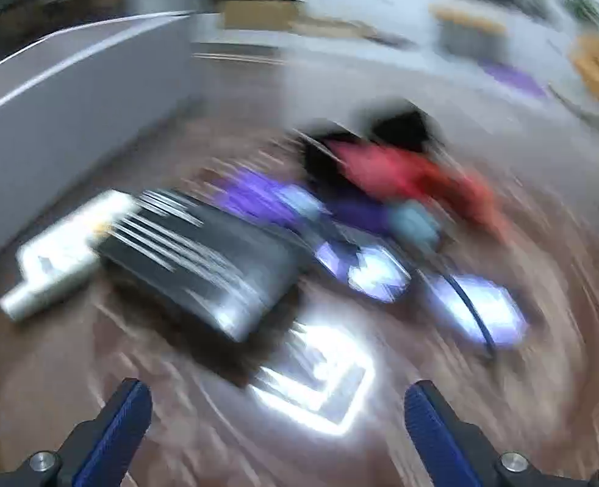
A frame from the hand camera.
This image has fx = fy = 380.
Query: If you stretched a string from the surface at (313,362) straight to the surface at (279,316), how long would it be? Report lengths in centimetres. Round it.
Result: Measured in 3D, the distance from the surface at (313,362) to the surface at (279,316) is 3 centimeters.
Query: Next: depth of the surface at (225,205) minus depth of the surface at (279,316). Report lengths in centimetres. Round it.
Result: Relative to the camera, the surface at (225,205) is deeper than the surface at (279,316) by 4 centimeters.
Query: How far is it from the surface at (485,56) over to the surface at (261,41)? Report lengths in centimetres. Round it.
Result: The distance of the surface at (485,56) from the surface at (261,41) is about 156 centimeters.
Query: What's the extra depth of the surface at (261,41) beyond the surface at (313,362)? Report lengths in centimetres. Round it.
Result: From the viewpoint, the surface at (261,41) is farther than the surface at (313,362) by approximately 218 centimeters.
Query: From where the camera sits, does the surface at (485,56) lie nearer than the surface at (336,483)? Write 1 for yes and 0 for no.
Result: 0
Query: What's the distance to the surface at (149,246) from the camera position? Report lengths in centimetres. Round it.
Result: The scene depth at the surface at (149,246) is 19 centimeters.
